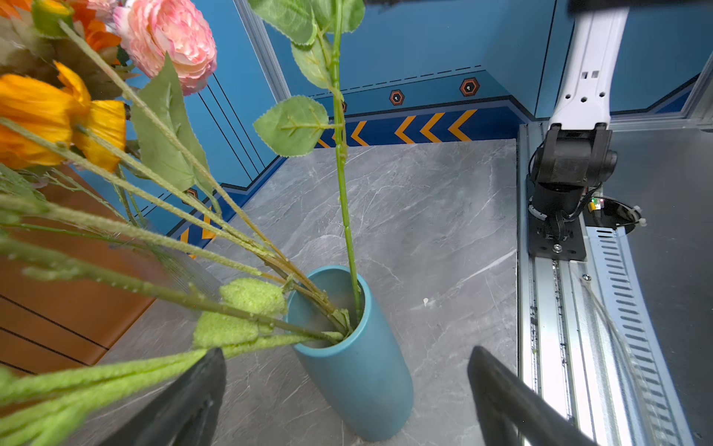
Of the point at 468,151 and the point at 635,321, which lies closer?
the point at 635,321

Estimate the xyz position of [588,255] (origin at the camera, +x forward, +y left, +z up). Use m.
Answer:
(0.378, -0.364, -0.053)

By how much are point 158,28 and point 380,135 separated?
0.721 m

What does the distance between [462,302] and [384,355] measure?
0.225 meters

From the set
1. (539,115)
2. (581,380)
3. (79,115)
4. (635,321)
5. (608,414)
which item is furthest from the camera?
(539,115)

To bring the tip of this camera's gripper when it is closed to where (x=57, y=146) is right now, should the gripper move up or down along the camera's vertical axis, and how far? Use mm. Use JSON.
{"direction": "up", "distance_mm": 84}

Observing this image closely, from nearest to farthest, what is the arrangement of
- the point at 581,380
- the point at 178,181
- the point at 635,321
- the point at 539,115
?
the point at 178,181, the point at 581,380, the point at 635,321, the point at 539,115

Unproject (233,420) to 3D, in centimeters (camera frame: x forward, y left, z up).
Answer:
(35.8, 16.4, -27.1)

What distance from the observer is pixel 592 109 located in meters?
0.324

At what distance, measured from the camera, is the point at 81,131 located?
0.447 ft

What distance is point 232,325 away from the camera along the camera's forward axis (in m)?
0.123

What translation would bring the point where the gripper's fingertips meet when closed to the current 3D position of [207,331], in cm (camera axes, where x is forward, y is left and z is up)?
(2.2, 6.5, 0.1)

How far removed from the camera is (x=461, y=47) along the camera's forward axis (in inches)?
23.85

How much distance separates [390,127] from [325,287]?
70.3cm

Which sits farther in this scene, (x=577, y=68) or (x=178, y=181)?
(x=577, y=68)

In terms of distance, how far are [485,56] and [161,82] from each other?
68.4 centimetres

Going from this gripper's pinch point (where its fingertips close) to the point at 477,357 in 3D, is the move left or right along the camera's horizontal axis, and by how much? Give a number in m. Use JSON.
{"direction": "right", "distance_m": 0.048}

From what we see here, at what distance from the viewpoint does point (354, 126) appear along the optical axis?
0.874 m

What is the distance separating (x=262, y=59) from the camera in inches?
32.41

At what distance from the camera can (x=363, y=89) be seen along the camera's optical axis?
0.779 metres

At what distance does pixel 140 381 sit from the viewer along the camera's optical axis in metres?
0.087

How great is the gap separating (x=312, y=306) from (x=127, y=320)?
60.6 centimetres

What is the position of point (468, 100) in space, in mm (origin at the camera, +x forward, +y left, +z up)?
(672, -326, 296)

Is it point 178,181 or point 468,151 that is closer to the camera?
point 178,181

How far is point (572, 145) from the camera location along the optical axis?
331 mm

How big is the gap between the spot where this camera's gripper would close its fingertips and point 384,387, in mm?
162

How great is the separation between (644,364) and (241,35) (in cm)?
105.5
